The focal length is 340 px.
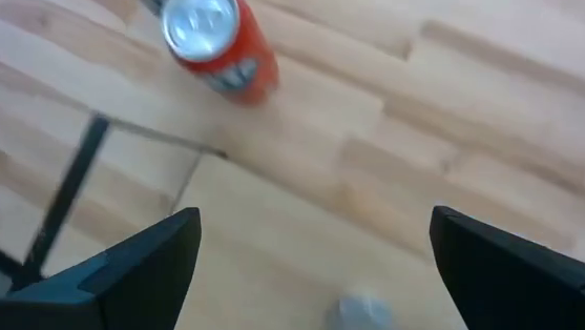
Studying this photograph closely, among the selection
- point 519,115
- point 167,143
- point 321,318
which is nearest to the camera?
point 321,318

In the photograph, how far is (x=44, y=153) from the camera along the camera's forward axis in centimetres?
37.6

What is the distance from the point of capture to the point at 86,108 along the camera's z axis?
0.37 m

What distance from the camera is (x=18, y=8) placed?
0.39m

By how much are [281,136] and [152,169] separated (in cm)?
14.1

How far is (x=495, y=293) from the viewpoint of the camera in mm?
78

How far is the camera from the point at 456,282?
9.3cm

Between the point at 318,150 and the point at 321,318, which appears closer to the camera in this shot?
the point at 321,318

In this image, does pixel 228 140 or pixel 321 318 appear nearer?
pixel 321 318

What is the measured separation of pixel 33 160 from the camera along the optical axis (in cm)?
37.7

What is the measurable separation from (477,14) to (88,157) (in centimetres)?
41.8

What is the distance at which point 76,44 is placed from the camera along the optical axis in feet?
1.24

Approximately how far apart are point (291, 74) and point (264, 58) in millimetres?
67

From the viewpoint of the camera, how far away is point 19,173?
0.38m

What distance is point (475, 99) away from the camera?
1.047 ft

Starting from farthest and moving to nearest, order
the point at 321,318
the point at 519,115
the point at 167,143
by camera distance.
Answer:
1. the point at 167,143
2. the point at 519,115
3. the point at 321,318

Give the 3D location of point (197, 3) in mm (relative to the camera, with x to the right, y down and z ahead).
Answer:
(-62, -105, 224)

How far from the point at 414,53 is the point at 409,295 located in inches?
8.63

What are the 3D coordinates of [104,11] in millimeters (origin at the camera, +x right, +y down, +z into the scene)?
(-208, -170, 376)

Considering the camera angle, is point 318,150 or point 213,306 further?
point 318,150

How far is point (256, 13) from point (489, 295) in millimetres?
339

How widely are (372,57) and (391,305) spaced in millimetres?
225

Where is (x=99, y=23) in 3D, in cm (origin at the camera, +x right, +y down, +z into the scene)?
(-21.4, -15.6, 37.6)
